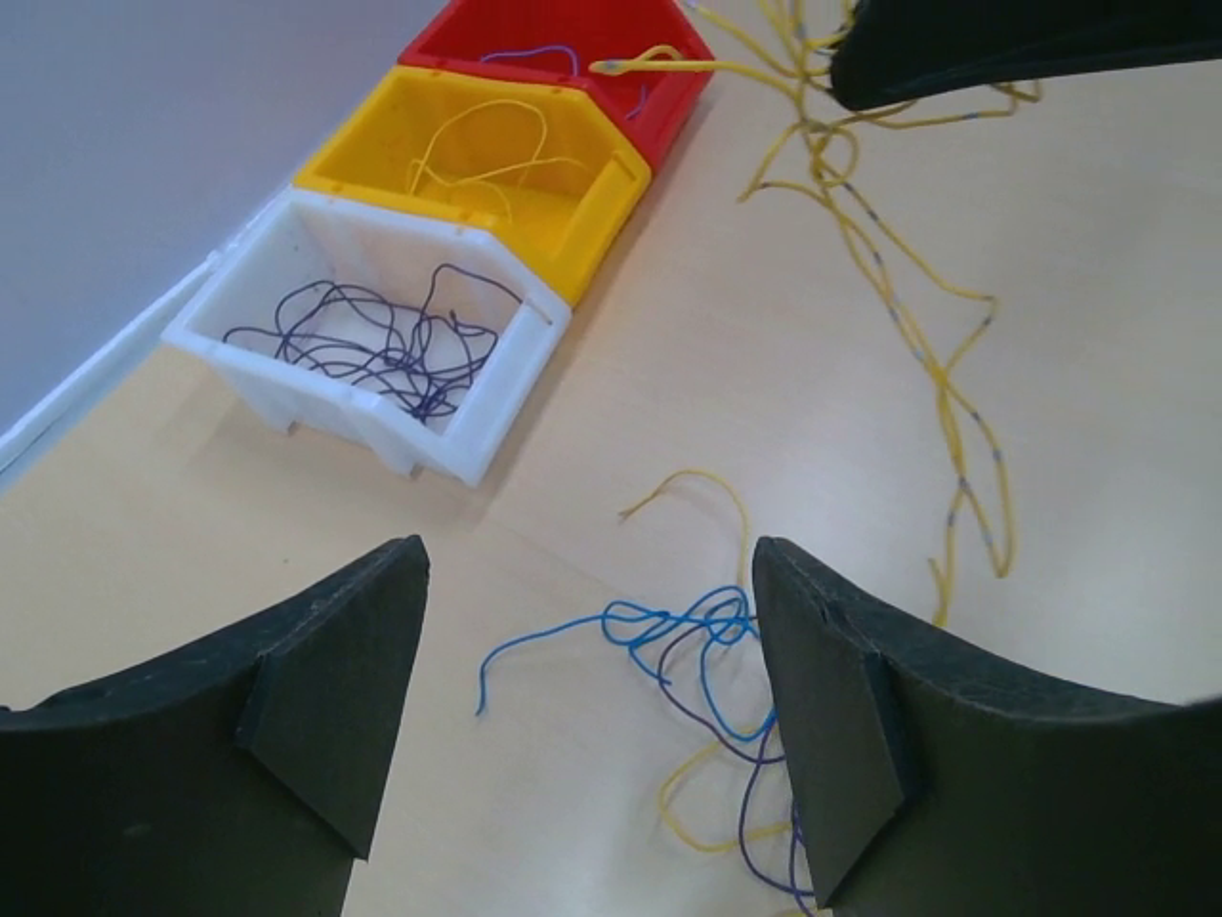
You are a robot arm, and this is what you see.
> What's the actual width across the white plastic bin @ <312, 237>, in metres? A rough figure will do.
0.13 metres
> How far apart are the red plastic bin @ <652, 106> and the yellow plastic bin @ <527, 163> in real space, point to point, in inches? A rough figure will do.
4 inches
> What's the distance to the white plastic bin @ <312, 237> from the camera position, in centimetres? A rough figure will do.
45 centimetres
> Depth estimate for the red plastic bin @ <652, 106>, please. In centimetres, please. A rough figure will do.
49 centimetres
